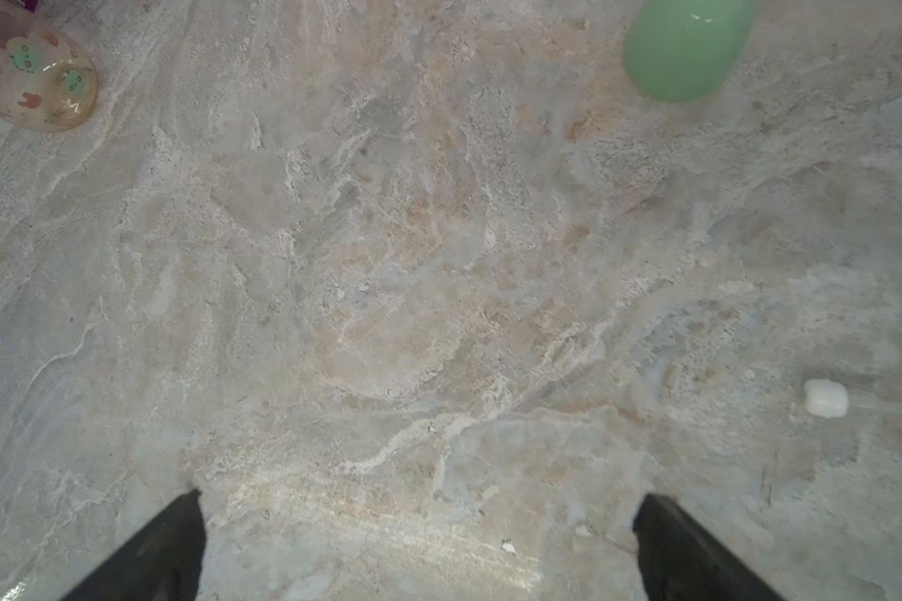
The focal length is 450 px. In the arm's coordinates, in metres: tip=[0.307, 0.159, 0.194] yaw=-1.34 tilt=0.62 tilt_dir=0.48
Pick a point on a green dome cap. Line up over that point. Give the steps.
Green dome cap: at (690, 31)
Where the gripper would land: (486, 398)
Gap right in the picture ≈ 0.109 m
Gap up in the picture ≈ 0.179 m
Picture right, in the arm's axes = (cos(yaw), sin(yaw)) = (cos(-1.34), sin(-1.34)) = (0.229, -0.973)
Picture up, in the arm's axes = (-sin(yaw), cos(yaw)) = (0.973, 0.229)
Move = gap right × picture right + gap up × picture up = 0.109 × (0.229, -0.973) + 0.179 × (0.973, 0.229) = (0.199, -0.065) m
New position = tip + move = (0.307, 0.159) + (0.199, -0.065) = (0.506, 0.094) m
Length of the move = √(0.199² + (-0.065)²) = 0.209 m
Lined up before the move (within 0.02 m)? 0.209 ≥ 0.02, so no
